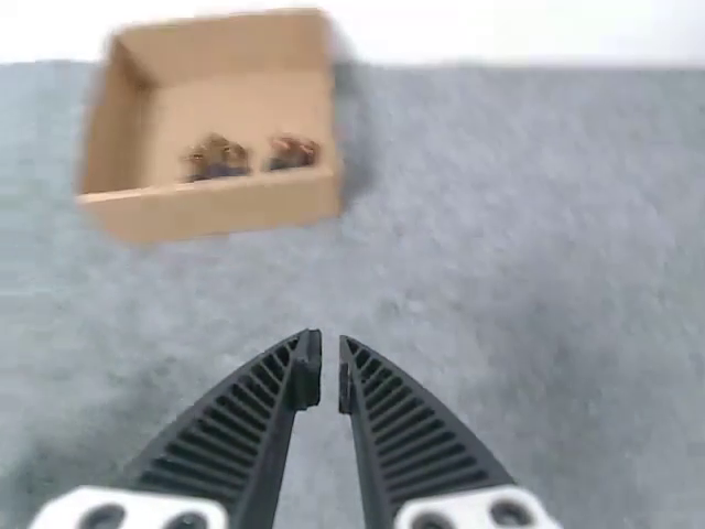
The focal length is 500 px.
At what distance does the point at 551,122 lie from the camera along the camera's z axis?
0.465 meters

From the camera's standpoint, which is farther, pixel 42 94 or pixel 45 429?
pixel 42 94

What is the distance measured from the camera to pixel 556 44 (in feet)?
1.594

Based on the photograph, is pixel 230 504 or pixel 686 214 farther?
pixel 686 214

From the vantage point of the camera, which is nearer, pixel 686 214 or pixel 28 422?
pixel 28 422

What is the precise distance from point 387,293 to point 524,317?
0.349 feet

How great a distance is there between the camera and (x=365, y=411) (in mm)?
102

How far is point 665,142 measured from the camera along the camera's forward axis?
1.487 ft

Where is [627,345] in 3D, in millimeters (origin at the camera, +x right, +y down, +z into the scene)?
(195, 60, 369)

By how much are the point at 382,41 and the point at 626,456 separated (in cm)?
41.2

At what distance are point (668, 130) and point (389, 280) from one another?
0.301 m

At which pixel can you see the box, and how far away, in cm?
(210, 211), 38.1 cm

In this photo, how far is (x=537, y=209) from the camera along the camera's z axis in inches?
16.63

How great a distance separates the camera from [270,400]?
10.6 centimetres

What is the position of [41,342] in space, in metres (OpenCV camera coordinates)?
(-0.243, 0.058, 0.376)

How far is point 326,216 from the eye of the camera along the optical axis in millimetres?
410

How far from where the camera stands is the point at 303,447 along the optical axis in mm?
341

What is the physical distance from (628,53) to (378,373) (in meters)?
0.514
